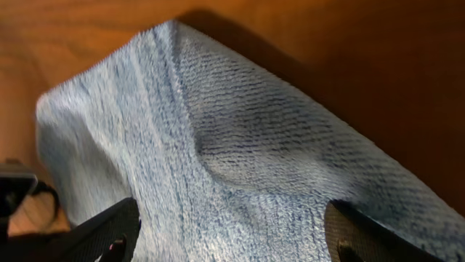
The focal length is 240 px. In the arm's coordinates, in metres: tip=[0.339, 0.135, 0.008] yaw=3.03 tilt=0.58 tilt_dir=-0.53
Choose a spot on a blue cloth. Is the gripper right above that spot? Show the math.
Blue cloth: at (176, 128)
Going straight down, the gripper lands at: (252, 196)
Offset right in the image ≈ -0.045 m
Offset up in the image ≈ 0.028 m
Image right, in the arm's axes = (cos(yaw), sin(yaw)) = (cos(3.03), sin(3.03)) = (-0.994, 0.111)
Image up, in the arm's axes = (-sin(yaw), cos(yaw)) = (-0.111, -0.994)
Move = offset right × image right + offset up × image up = -0.045 × (-0.994, 0.111) + 0.028 × (-0.111, -0.994) = (0.042, -0.033) m
New position = tip + move = (0.339, 0.135) + (0.042, -0.033) = (0.381, 0.102) m
Length of the move = √(0.042² + (-0.033)²) = 0.053 m
Lined up (within 0.02 m)? 0.053 ≥ 0.02, so no
